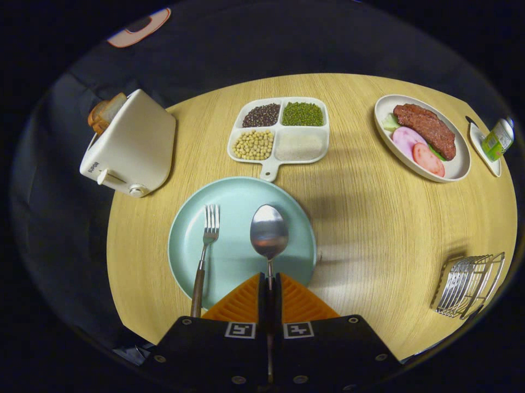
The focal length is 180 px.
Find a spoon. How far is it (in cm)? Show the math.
Location: (267, 230)
Opposite edges: (256, 251), (288, 239)
Apparent span = sqrt((288 - 256)^2 + (251 - 239)^2) = 34 px
True span: about 3.6 cm
Distance = focal length * true span / apparent span = 180 * 3.6 / 34 = 19.1 cm
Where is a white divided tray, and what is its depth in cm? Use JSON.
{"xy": [301, 141], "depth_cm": 26.3}
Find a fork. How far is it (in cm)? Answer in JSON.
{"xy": [211, 227], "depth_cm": 25.8}
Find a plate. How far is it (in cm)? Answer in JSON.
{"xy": [240, 194], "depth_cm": 26.0}
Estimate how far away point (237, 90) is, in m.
0.38
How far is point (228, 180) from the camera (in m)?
0.25
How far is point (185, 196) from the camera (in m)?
0.31
